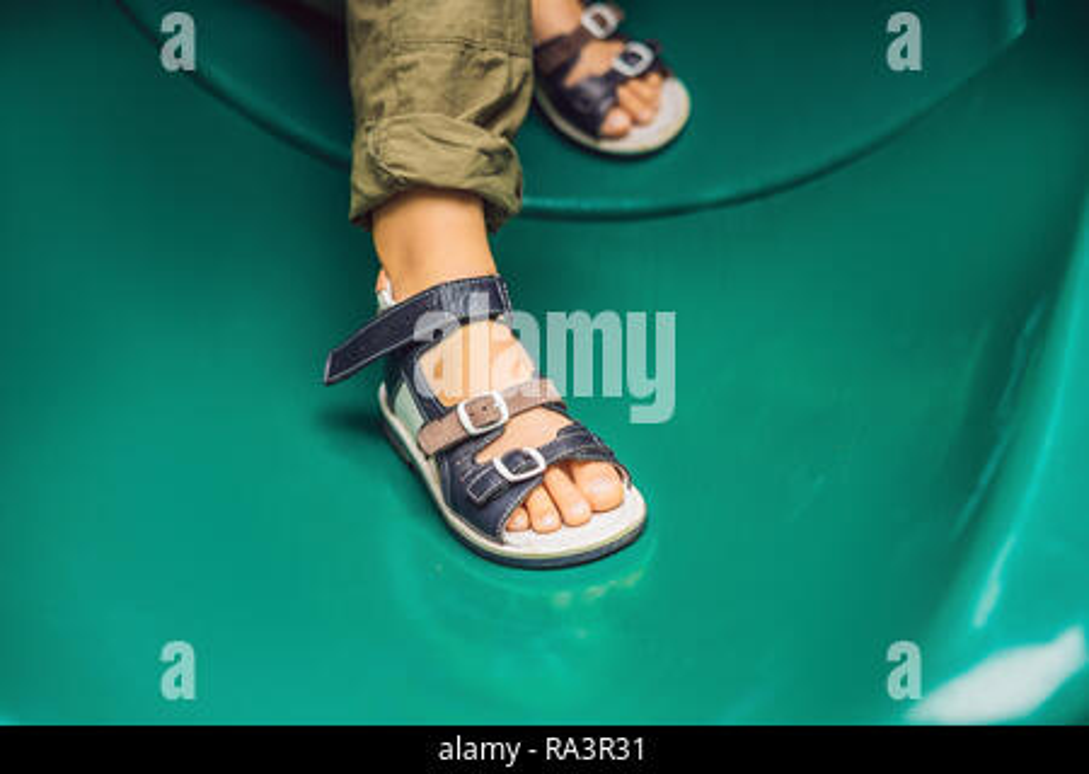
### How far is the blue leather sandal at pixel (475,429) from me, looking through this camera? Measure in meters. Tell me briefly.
Estimated at 0.631 meters.

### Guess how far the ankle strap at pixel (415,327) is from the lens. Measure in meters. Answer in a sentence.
That's 0.642 meters.

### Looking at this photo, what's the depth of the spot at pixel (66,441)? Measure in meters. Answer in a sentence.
I'd say 0.669 meters.

